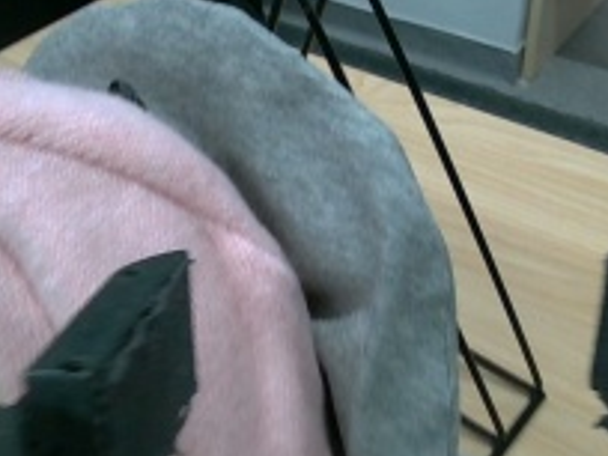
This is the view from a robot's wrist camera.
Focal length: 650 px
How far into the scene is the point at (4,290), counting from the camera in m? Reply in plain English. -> It's about 0.13 m away.
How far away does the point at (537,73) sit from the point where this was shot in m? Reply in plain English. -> Roughly 1.49 m from the viewpoint.
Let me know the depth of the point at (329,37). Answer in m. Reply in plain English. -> Somewhere near 1.69 m.
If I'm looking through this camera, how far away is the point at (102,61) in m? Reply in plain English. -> 0.17 m from the camera.
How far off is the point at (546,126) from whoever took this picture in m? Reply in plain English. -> 1.34 m, roughly.
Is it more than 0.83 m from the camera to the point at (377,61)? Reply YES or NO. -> YES
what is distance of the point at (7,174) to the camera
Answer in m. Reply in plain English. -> Depth: 0.13 m.
